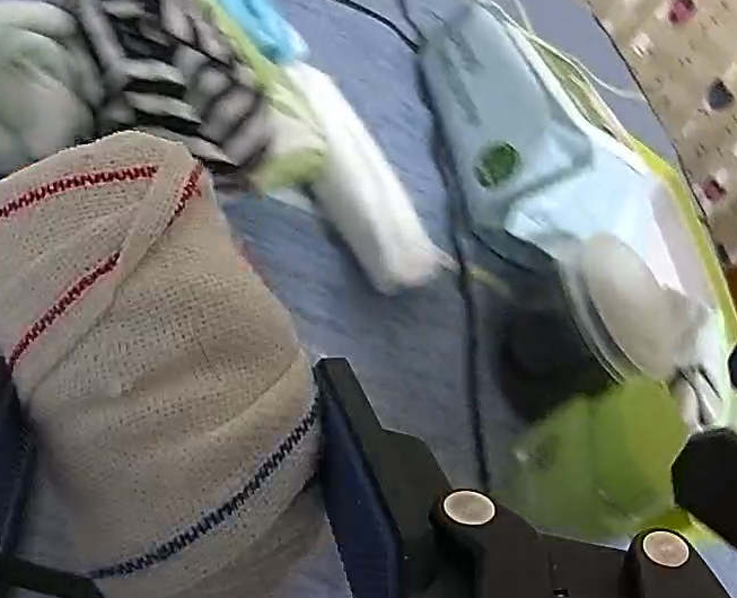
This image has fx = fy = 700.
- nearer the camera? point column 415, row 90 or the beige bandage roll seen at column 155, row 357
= beige bandage roll seen at column 155, row 357
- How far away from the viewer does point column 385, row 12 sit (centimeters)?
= 40.4
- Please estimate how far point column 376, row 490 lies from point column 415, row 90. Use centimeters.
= 31.1
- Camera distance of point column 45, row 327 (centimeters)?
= 9.4
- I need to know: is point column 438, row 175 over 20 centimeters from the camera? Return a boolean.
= True
